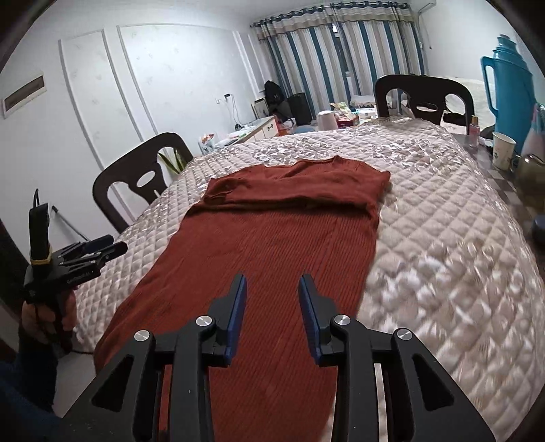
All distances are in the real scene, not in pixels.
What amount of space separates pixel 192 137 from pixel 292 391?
223.0 cm

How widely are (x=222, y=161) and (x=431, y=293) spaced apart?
578 mm

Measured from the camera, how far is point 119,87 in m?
1.045

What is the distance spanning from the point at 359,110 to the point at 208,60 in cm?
191.2

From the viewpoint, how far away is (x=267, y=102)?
3.152 m

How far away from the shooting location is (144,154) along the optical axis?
1.820 ft

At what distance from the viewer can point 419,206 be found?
0.235 meters

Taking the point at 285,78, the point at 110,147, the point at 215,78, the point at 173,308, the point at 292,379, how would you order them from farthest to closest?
the point at 285,78
the point at 215,78
the point at 110,147
the point at 173,308
the point at 292,379

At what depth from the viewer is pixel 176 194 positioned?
49.8 centimetres

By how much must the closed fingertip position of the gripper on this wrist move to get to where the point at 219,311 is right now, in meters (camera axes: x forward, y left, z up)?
(-0.044, 0.024, 0.000)

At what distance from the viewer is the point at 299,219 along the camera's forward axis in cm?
27.7

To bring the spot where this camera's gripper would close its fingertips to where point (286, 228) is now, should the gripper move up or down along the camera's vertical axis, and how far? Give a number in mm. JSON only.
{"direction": "up", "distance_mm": 37}

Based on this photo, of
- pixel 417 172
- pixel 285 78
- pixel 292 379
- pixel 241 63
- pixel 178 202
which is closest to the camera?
pixel 292 379

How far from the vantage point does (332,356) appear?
6.5 cm

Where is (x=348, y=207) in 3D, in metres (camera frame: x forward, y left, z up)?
(0.261, -0.102, 0.029)

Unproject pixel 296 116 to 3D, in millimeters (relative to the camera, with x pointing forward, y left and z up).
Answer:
(3325, -439, 2003)

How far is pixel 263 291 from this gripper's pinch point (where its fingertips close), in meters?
0.079

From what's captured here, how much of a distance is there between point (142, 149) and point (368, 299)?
27.82 inches

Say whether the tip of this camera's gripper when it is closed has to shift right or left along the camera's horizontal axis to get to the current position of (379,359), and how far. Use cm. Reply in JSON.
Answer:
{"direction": "right", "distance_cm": 4.2}

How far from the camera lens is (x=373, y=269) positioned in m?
0.192

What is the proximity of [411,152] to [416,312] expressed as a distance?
0.355 metres

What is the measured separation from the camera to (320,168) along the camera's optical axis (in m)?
0.380

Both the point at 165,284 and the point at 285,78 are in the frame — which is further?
the point at 285,78

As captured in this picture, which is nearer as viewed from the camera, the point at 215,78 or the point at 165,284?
the point at 165,284

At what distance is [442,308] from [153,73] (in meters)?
2.290

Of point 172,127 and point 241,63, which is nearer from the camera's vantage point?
point 172,127

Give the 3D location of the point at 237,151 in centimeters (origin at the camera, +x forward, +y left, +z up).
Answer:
(62.5, 10.7, 24.4)
